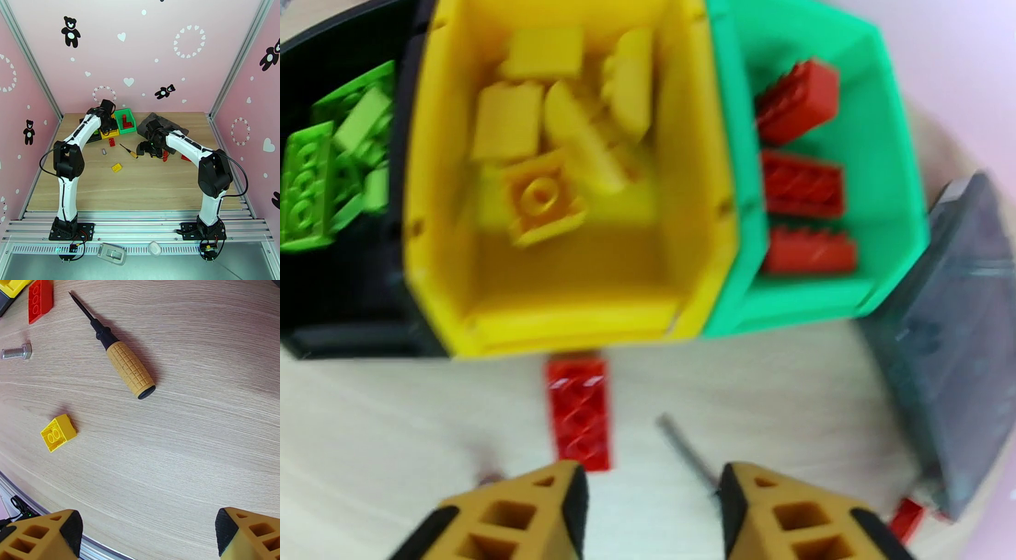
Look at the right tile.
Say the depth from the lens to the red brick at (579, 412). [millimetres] The depth is 188 mm.
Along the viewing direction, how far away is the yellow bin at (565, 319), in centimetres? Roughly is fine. It's about 16 cm away.
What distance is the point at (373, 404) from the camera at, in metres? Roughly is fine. Looks like 0.18 m.
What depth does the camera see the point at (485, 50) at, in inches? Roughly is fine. The depth is 7 in.
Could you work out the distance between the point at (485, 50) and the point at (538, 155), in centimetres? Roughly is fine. Looks like 8 cm.
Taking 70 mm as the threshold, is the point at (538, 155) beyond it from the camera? Yes
